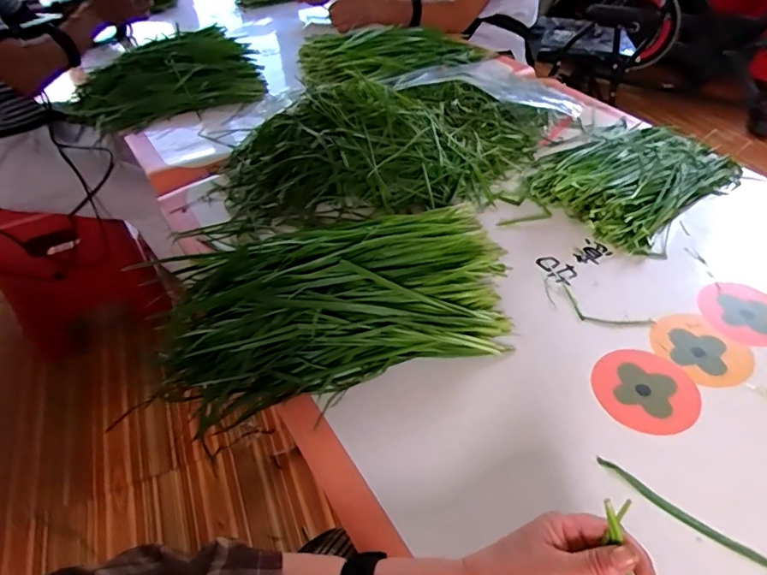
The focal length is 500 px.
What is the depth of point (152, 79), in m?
0.885
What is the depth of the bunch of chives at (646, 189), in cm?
74.1
